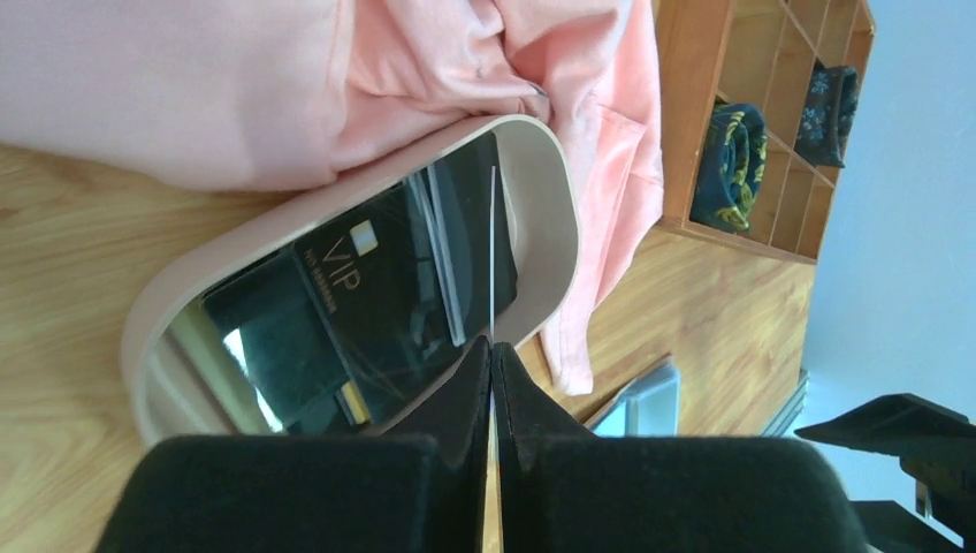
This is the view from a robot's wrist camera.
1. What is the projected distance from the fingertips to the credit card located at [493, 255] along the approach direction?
86 mm
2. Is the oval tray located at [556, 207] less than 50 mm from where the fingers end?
nope
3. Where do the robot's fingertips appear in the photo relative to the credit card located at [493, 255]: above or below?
below
